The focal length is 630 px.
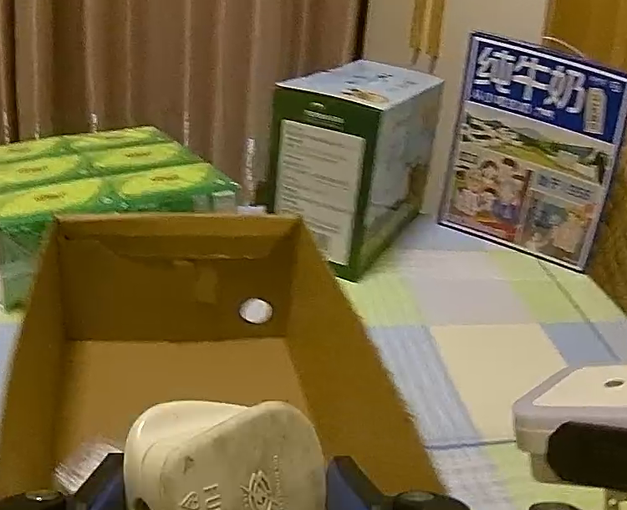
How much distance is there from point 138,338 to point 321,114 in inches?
11.71

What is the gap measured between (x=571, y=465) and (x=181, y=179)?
1.840ft

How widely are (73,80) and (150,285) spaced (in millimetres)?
1134

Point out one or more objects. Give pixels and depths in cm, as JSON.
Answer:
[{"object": "checked tablecloth", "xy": [483, 337], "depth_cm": 64.7}, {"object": "cardboard box", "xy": [349, 370], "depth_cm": 41.3}, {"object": "green-and-white carton", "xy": [358, 161], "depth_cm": 65.3}, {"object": "blue milk carton", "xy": [537, 149], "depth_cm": 78.6}, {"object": "green pack", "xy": [99, 182], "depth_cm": 63.2}, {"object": "white plug", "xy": [221, 492], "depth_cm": 12.8}]

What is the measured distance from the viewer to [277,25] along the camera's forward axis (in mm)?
1507

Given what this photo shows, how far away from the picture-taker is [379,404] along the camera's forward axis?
0.360 meters

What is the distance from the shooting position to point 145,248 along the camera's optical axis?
0.512 metres

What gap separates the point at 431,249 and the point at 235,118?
932 millimetres

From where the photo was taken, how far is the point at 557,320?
2.286 ft

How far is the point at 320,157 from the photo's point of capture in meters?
0.669

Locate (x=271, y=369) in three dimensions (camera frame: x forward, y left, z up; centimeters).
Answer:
(54.6, 3.7, -10.1)

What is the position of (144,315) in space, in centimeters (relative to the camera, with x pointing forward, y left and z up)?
(54.1, 15.1, -5.3)

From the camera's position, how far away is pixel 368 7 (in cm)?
152.7

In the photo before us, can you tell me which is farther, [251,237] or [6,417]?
[251,237]

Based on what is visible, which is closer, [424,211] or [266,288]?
[266,288]

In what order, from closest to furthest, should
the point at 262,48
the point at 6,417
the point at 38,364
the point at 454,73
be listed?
the point at 6,417 → the point at 38,364 → the point at 454,73 → the point at 262,48

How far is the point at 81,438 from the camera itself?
435mm

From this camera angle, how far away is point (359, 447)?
38.6cm
